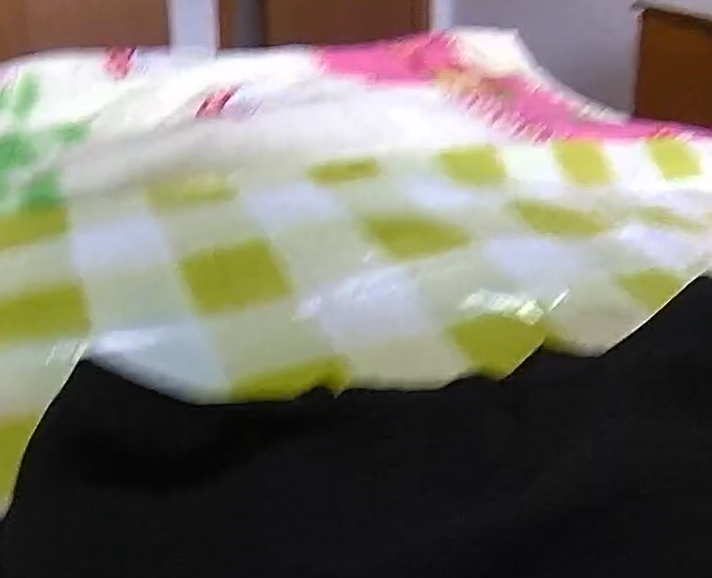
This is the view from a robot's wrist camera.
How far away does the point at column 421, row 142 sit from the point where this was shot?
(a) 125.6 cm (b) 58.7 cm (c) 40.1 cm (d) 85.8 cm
(b)
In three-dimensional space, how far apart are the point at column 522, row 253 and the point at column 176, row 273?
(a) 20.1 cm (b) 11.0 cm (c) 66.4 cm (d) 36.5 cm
(a)
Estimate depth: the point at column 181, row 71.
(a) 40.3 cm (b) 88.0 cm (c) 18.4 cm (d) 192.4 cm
(b)
